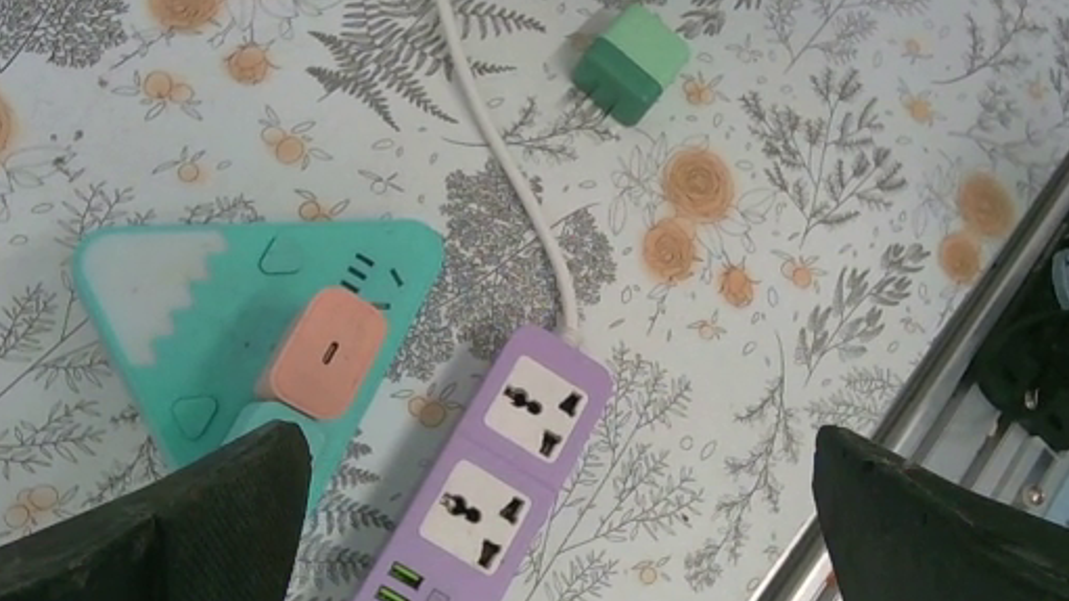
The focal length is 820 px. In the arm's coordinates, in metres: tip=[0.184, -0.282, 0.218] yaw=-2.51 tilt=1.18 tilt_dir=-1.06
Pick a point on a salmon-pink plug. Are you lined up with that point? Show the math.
Salmon-pink plug: at (323, 357)
Where the gripper would land if it went straight down: (432, 516)
Offset right in the image ≈ -0.045 m
Offset up in the image ≈ 0.047 m
Image right, in the arm's axes = (cos(yaw), sin(yaw)) = (cos(-2.51), sin(-2.51)) = (-0.807, -0.590)
Image up, in the arm's axes = (-sin(yaw), cos(yaw)) = (0.590, -0.807)
Move = offset right × image right + offset up × image up = -0.045 × (-0.807, -0.590) + 0.047 × (0.590, -0.807) = (0.064, -0.011) m
Goal = tip + move = (0.184, -0.282) + (0.064, -0.011) = (0.248, -0.293) m
Length of the move = √(0.064² + (-0.011)²) = 0.065 m
Lined up (within 0.02 m)? 0.065 ≥ 0.02, so no
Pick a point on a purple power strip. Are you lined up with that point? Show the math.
Purple power strip: at (486, 524)
Where the gripper would land if it went straight down: (432, 516)
Offset right in the image ≈ 0.020 m
Offset up in the image ≈ -0.003 m
Image right, in the arm's axes = (cos(yaw), sin(yaw)) = (cos(-2.51), sin(-2.51)) = (-0.807, -0.590)
Image up, in the arm's axes = (-sin(yaw), cos(yaw)) = (0.590, -0.807)
Move = offset right × image right + offset up × image up = 0.020 × (-0.807, -0.590) + (-0.003) × (0.590, -0.807) = (-0.018, -0.009) m
Goal = tip + move = (0.184, -0.282) + (-0.018, -0.009) = (0.166, -0.291) m
Length of the move = √((-0.018)² + (-0.009)²) = 0.02012 m
Lined up (within 0.02 m)? 0.02012 ≥ 0.02, so no
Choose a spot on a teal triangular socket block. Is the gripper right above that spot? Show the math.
Teal triangular socket block: at (162, 304)
Where the gripper would land if it went straight down: (432, 516)
Offset right in the image ≈ -0.103 m
Offset up in the image ≈ 0.069 m
Image right, in the arm's axes = (cos(yaw), sin(yaw)) = (cos(-2.51), sin(-2.51)) = (-0.807, -0.590)
Image up, in the arm's axes = (-sin(yaw), cos(yaw)) = (0.590, -0.807)
Move = offset right × image right + offset up × image up = -0.103 × (-0.807, -0.590) + 0.069 × (0.590, -0.807) = (0.124, 0.005) m
Goal = tip + move = (0.184, -0.282) + (0.124, 0.005) = (0.308, -0.277) m
Length of the move = √(0.124² + 0.005²) = 0.124 m
Lined up (within 0.02 m)? 0.124 ≥ 0.02, so no
